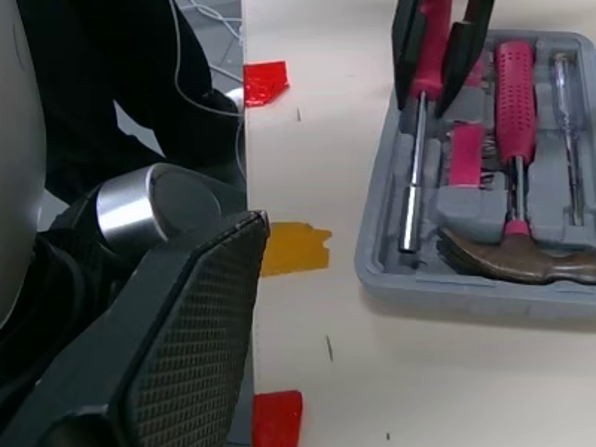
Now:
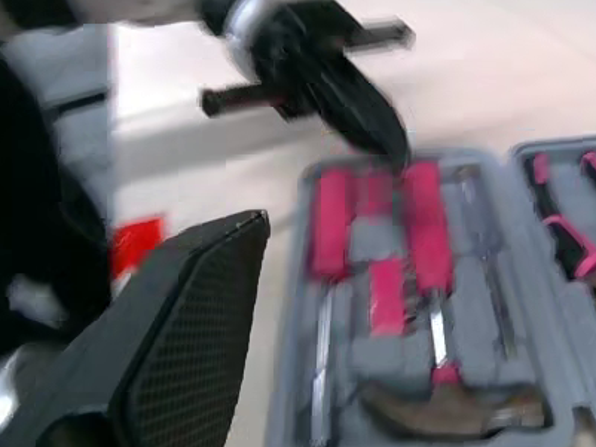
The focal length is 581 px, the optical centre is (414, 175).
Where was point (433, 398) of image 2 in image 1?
[503, 245]
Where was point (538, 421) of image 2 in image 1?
[594, 277]
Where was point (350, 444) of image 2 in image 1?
[427, 268]
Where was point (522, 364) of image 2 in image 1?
[587, 230]
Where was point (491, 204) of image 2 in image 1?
[582, 88]
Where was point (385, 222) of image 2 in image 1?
[478, 93]
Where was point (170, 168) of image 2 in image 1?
[286, 21]
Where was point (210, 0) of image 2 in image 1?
moved
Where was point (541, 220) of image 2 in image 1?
out of view
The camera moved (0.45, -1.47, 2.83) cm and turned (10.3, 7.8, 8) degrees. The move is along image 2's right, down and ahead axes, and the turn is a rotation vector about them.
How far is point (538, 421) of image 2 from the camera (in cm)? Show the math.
In image 1: (594, 277)
Lens distortion: small
With the camera's turn undone = (594, 277) rotated by (-10.3, -7.8, -8) degrees = (536, 362)
Shift in y = 362 - 421 = -59 px
Pixels from centre = 362 - 175 = 187 px
Depth = (focal length * move down - pixels from centre * move ahead) / shift = (581 * (-1.47) - 187 * 2.83) / (-59) = (-854.07 - 529.21) / (-59) = -1383.28 / (-59) = 23.4 cm
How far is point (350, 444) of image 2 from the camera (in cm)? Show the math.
In image 1: (427, 268)
Lens distortion: small
With the camera's turn undone = (427, 268) rotated by (-10.3, -7.8, -8) degrees = (368, 383)
Shift in y = 383 - 444 = -61 px
Pixels from centre = 383 - 175 = 208 px
Depth = (focal length * move down - pixels from centre * move ahead) / shift = (581 * (-1.47) - 208 * 2.83) / (-61) = (-854.07 - 588.64) / (-61) = -1442.71 / (-61) = 23.7 cm
